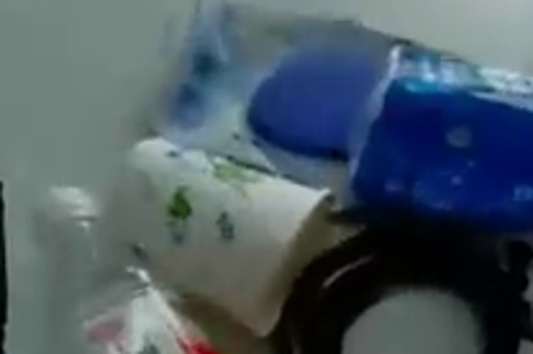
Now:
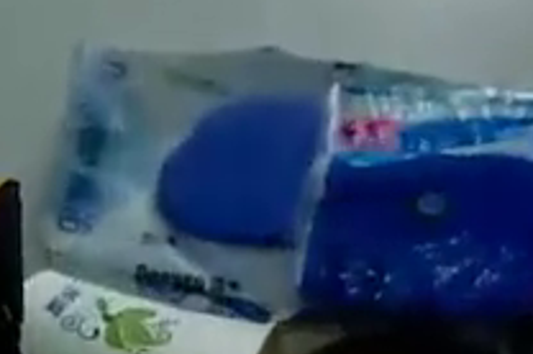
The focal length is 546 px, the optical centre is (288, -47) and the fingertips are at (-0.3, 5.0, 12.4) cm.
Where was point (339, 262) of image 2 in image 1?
[384, 170]
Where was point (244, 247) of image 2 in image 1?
[309, 156]
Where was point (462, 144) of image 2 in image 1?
[486, 92]
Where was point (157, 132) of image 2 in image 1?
[251, 65]
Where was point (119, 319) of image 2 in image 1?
[222, 166]
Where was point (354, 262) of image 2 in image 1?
[395, 170]
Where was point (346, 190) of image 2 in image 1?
[397, 111]
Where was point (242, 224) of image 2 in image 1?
[310, 137]
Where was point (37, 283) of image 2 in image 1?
[151, 144]
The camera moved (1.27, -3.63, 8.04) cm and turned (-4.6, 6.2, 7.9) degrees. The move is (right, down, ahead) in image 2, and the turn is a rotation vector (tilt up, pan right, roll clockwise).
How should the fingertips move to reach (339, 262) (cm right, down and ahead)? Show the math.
In image 1: (384, 170)
Lens distortion: too large to triangulate
Depth by eye ≈ 17.9 cm
Right of the camera ≈ 1.9 cm
Down from the camera ≈ 11.5 cm
Offset = (right, down, depth) - fingertips = (1.9, 11.5, 17.9) - (-0.3, 5.0, 12.4) = (2.2, 6.5, 5.5) cm
Between the fingers? no
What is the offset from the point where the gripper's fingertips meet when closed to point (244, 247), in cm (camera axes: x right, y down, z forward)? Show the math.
In image 1: (309, 156)
Lens distortion: too large to triangulate
Depth by eye ≈ 20.0 cm
Right of the camera ≈ -1.8 cm
Down from the camera ≈ 12.1 cm
Offset = (right, down, depth) - fingertips = (-1.8, 12.1, 20.0) - (-0.3, 5.0, 12.4) = (-1.5, 7.1, 7.6) cm
Between the fingers? no
